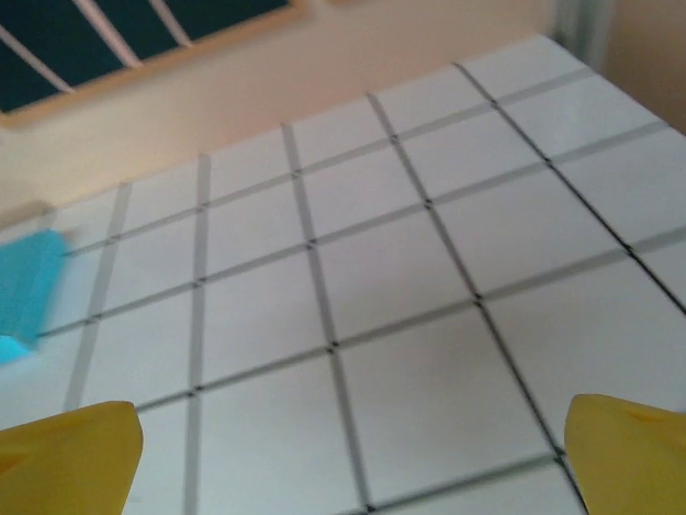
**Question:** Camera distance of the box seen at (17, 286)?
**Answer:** 37.9 cm

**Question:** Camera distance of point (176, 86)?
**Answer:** 43.8 cm

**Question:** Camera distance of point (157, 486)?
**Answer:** 25.6 cm

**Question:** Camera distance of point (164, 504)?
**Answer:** 24.8 cm

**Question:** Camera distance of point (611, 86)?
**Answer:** 38.4 cm

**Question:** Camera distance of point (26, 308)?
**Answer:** 36.9 cm

